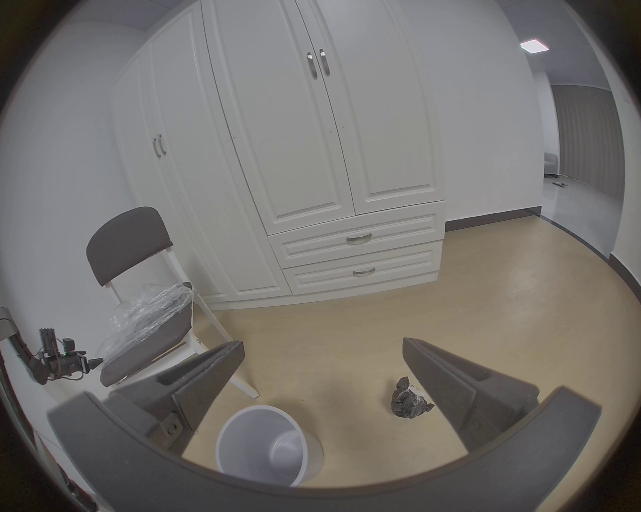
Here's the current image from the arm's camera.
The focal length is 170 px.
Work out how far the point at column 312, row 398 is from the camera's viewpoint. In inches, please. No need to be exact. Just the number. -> 20
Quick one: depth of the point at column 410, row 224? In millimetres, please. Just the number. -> 684
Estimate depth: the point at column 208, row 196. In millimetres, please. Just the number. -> 683
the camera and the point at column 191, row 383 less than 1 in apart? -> No.
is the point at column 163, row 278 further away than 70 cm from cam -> Yes.
